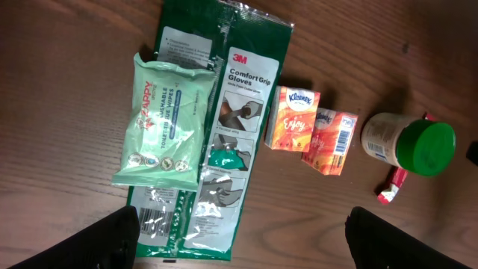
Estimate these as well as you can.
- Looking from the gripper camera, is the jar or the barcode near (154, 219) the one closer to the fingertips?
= barcode
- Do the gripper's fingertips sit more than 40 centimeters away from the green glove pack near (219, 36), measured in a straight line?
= No
